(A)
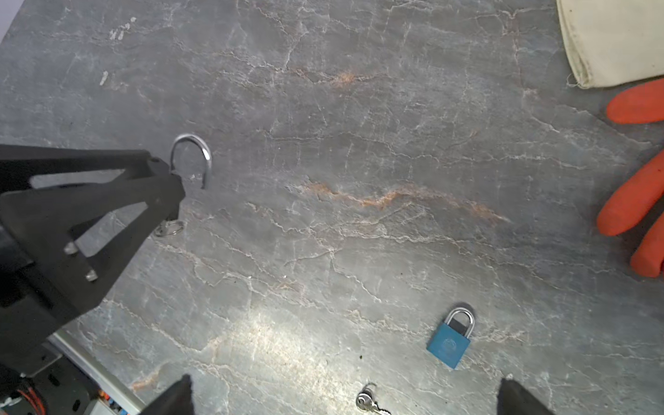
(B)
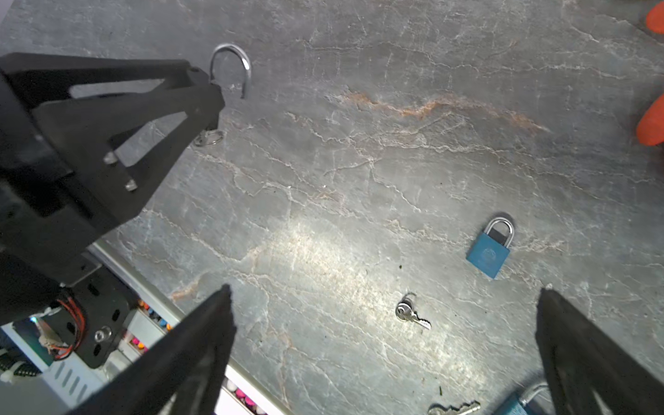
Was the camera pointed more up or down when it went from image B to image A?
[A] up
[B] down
A
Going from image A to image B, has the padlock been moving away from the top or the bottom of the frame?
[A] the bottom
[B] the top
A
